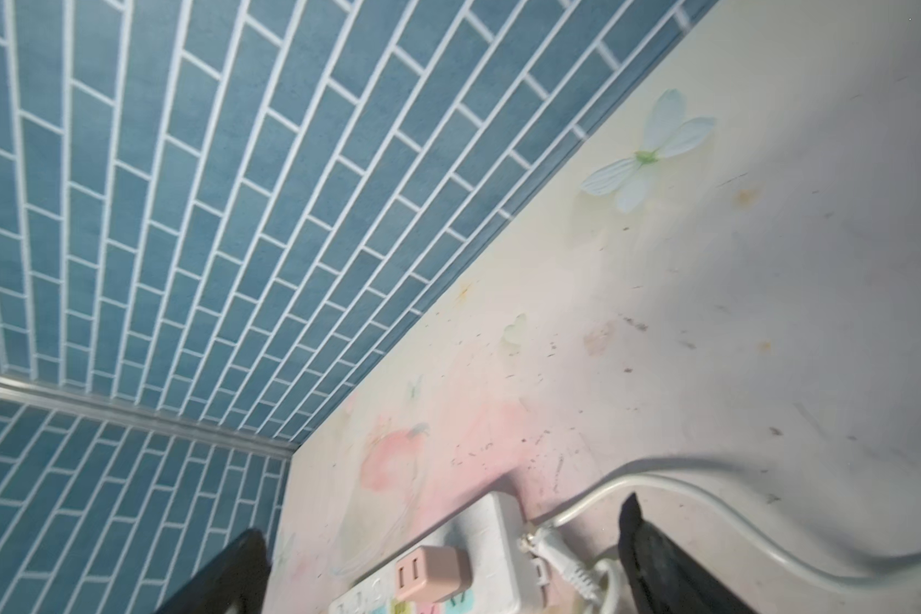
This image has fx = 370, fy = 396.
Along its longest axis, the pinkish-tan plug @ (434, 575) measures 5.8 centimetres.
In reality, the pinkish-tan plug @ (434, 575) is 4.1 centimetres wide.
